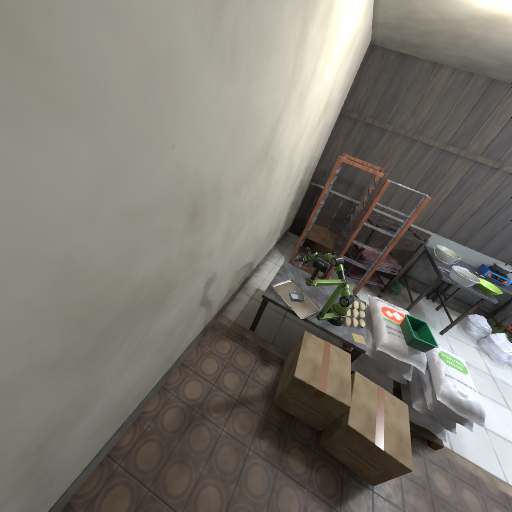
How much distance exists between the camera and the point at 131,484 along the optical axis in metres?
1.142

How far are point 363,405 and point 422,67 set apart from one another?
3.636m

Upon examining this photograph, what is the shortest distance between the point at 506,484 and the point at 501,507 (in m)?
0.224

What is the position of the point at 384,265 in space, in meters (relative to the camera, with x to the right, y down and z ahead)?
(1.717, 0.127, 2.993)

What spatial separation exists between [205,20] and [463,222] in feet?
13.026

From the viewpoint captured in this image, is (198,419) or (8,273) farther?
(198,419)

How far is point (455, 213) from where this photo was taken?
311.1cm

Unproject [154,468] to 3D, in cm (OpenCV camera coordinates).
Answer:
(-54.9, 114.8, 121.0)

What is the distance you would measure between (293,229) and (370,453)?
10.336ft

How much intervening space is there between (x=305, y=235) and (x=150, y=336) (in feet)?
7.908

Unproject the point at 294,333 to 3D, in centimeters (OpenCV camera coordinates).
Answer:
(38.4, 77.2, 223.2)

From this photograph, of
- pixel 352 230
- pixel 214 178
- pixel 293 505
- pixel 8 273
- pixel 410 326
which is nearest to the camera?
pixel 8 273

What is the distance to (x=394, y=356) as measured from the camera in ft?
5.502

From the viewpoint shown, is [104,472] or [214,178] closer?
[214,178]

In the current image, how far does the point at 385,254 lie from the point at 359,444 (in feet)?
6.308

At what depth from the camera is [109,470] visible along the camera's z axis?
3.799ft

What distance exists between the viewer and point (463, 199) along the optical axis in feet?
9.878

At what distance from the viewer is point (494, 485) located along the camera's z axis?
164.4 centimetres

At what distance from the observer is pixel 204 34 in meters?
0.545

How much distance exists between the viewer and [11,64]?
0.298m

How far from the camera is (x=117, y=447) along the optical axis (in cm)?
123.3

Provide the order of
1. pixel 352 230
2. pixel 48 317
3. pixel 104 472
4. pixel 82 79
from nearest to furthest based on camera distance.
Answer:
pixel 82 79 < pixel 48 317 < pixel 104 472 < pixel 352 230

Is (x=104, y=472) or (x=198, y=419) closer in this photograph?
(x=104, y=472)
